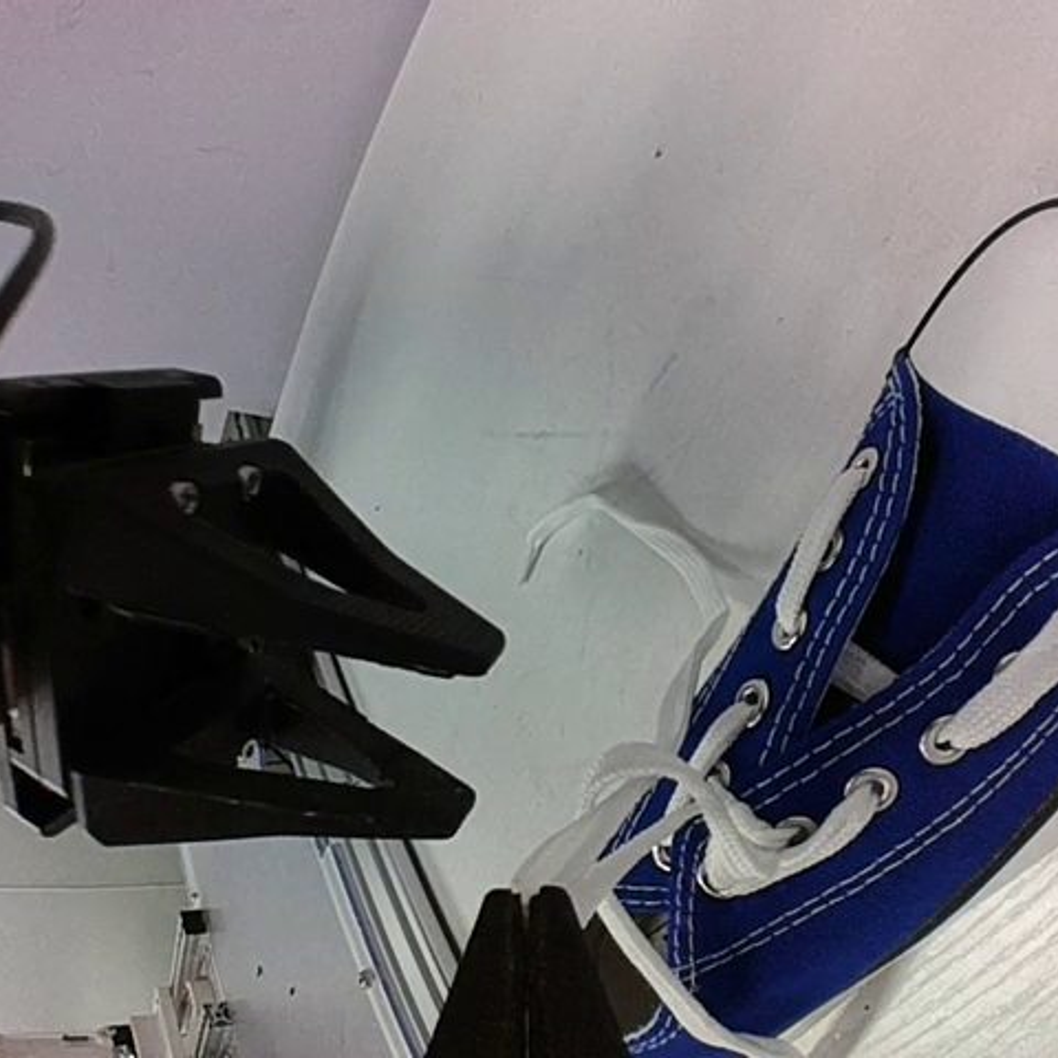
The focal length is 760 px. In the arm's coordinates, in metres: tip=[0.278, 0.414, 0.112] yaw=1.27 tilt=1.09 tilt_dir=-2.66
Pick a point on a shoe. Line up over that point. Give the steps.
Shoe: pixel (1003, 600)
Spot straight below the gripper: (768, 851)
Error right in the image ≈ 0.040 m
Error up in the image ≈ 0.042 m
Image right, in the arm's axes = (cos(yaw), sin(yaw)) = (cos(1.27), sin(1.27)) = (0.296, 0.955)
Image up, in the arm's axes = (-sin(yaw), cos(yaw)) = (-0.955, 0.296)
Move = error right × image right + error up × image up = 0.040 × (0.296, 0.955) + 0.042 × (-0.955, 0.296) = (-0.028, 0.051) m
New position = tip + move = (0.278, 0.414) + (-0.028, 0.051) = (0.250, 0.465) m
Distance to move = √((-0.028)² + 0.051²) = 0.058 m
Already lined up (within 0.02 m)? 0.058 ≥ 0.02, so no
